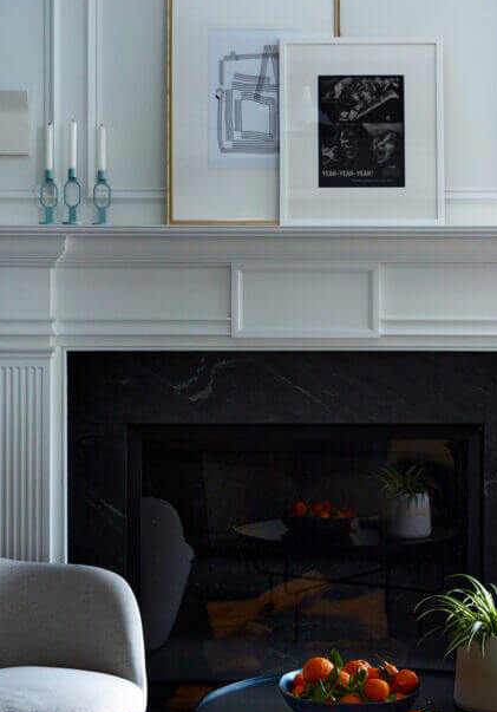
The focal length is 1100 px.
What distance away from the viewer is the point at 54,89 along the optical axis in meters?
3.49

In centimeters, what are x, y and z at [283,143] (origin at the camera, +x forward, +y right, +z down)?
(343, 11, -67)

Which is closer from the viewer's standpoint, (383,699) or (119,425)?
(383,699)

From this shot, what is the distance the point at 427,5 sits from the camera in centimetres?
346

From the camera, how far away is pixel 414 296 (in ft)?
11.5

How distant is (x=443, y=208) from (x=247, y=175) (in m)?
0.63

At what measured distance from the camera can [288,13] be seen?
3.47 meters

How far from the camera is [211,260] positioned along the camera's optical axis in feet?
11.5

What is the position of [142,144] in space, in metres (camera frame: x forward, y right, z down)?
(3.50, -0.34, -0.67)

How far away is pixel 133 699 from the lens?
278cm

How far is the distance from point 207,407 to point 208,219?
2.02 ft

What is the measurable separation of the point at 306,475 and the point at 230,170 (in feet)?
3.41

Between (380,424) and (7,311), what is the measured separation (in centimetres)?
125

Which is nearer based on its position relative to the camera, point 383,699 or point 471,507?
point 383,699

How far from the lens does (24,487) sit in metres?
3.54

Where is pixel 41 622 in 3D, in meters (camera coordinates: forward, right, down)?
(3.08, -0.56, 0.73)

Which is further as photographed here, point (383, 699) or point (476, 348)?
point (476, 348)

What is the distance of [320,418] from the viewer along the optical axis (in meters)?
3.59

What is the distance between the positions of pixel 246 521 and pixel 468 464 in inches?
30.0

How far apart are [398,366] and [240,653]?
1.09 m

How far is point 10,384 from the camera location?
355cm
